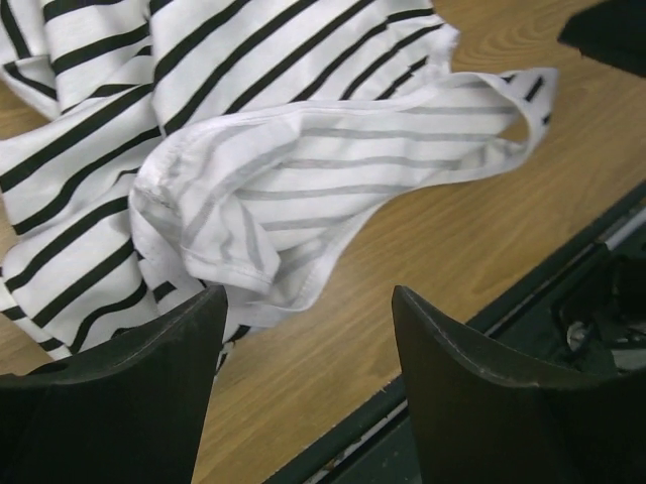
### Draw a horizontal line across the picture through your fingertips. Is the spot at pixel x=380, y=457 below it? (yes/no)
Yes.

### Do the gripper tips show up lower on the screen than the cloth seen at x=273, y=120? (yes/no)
Yes.

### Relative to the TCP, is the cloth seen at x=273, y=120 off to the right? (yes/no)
No.

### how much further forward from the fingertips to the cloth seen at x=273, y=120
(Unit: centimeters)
8.4

